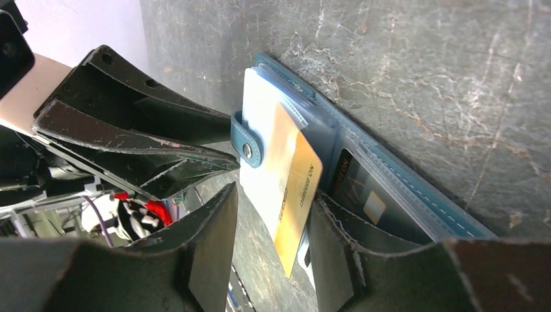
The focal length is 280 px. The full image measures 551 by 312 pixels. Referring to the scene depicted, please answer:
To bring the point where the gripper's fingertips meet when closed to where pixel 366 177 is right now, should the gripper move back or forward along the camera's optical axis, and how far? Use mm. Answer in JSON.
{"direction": "back", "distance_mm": 45}

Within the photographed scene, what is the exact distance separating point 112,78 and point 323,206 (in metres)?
0.175

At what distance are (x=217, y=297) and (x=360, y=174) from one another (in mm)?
67

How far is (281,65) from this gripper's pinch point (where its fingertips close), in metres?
0.068

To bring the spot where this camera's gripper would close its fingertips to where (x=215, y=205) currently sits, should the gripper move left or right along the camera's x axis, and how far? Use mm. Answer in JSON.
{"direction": "left", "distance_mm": 21}

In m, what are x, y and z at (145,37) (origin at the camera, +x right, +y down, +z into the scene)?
(-0.291, -0.271, 0.633)

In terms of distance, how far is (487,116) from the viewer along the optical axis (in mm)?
75

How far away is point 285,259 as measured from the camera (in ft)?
0.526

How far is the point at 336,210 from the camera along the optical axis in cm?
10.1

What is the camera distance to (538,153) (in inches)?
2.64

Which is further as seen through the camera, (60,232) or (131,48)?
(60,232)

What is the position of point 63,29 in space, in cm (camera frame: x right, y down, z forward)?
(-48.2, -29.1, 63.6)

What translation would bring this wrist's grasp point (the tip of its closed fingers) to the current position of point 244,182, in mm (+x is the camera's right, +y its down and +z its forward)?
(-20, 1, 52)

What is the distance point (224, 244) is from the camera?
104mm

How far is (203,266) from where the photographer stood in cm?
7.4

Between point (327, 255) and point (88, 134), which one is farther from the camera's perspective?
point (88, 134)

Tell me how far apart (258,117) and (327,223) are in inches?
3.41

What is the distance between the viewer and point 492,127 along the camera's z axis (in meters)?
0.074

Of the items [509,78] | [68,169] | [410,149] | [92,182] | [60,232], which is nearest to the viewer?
[509,78]

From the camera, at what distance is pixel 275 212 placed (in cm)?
16.1

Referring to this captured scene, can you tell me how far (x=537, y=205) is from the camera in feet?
0.228

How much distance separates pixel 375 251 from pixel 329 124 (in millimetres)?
65

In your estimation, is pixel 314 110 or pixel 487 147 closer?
pixel 487 147

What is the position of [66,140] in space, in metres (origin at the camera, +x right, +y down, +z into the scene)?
(-0.124, -0.010, 0.166)

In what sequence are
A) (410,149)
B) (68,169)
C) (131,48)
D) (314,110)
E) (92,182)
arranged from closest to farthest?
(410,149)
(314,110)
(68,169)
(92,182)
(131,48)

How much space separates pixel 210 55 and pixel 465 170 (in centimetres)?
24.0

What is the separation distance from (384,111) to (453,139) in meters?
0.027
